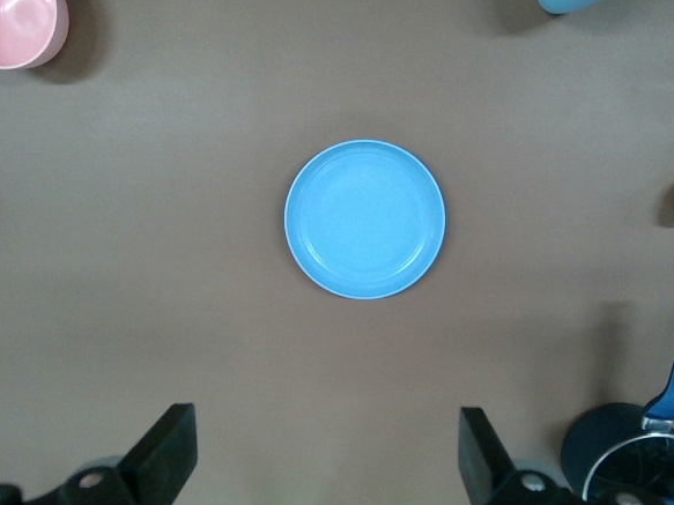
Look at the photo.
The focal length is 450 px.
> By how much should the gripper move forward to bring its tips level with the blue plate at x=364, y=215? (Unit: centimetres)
~41.0 cm
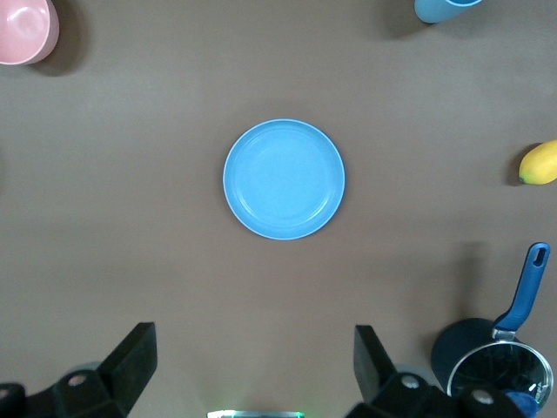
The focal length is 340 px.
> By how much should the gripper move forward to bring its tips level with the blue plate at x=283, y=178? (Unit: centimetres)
~40.9 cm
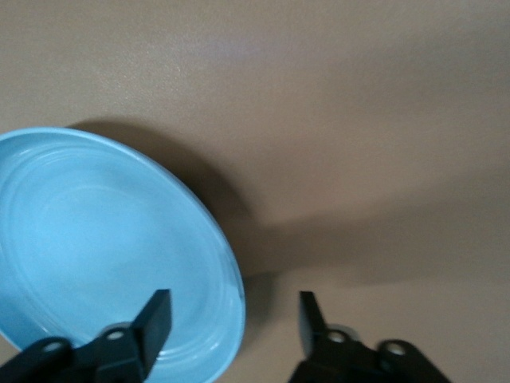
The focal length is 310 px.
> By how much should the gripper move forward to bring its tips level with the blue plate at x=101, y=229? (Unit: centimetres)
~3.2 cm
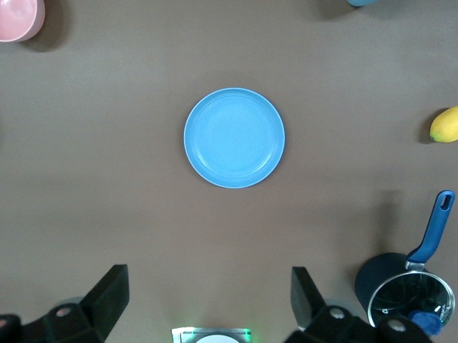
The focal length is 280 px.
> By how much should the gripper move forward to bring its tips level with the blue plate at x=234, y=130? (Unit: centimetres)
~40.4 cm
